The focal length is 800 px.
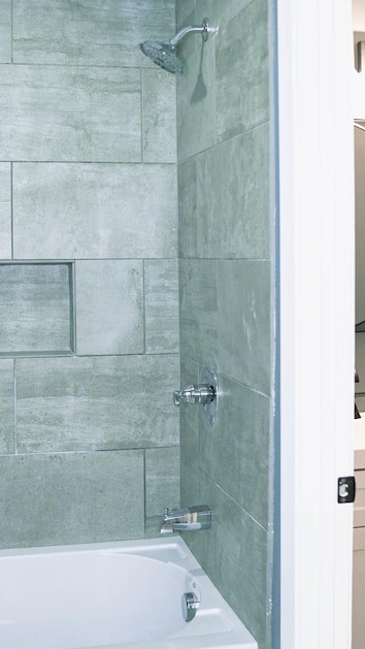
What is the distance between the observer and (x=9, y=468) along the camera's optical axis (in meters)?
2.75

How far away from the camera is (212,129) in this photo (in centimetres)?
231

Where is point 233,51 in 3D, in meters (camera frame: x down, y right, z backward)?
(-0.72, 0.14, -2.08)

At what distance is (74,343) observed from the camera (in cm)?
280

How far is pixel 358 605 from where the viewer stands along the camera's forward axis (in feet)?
8.12

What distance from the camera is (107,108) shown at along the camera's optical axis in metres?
2.73

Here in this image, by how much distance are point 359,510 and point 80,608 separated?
99 centimetres

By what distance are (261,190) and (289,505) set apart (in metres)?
0.73

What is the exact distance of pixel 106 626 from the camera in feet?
8.93

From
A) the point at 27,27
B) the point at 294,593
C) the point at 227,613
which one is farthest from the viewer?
the point at 27,27

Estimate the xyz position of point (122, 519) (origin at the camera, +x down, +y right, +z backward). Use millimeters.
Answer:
(681, -213, -2866)

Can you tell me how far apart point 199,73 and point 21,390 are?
1207 millimetres

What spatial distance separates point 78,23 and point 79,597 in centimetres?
195

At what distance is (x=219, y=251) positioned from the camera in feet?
7.50

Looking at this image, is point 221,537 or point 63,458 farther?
point 63,458

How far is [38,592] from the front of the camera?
2738mm

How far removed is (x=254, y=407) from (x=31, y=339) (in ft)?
3.47

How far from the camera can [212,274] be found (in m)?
2.37

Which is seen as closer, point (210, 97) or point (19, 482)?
point (210, 97)

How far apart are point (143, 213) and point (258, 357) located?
984 millimetres

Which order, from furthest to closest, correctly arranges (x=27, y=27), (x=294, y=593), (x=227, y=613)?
1. (x=27, y=27)
2. (x=227, y=613)
3. (x=294, y=593)

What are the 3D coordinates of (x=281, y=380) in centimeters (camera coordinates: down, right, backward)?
(13, 23, -186)

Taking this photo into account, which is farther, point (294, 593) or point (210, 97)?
point (210, 97)
